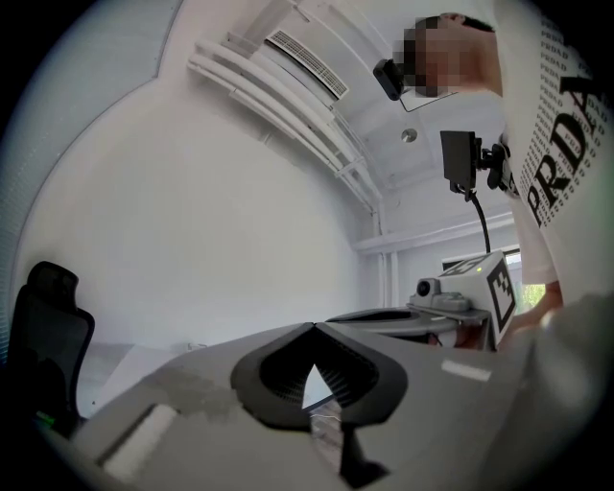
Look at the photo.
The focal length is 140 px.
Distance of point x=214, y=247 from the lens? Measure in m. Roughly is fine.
0.88 m, roughly.

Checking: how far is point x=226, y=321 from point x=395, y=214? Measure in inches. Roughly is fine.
About 96 in, straight-line.

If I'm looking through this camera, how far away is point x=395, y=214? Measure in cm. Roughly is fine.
I'd say 201 cm.

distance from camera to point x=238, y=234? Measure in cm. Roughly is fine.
It's roughly 101 cm from the lens.

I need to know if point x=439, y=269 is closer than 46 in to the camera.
no

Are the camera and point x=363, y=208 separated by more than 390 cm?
no

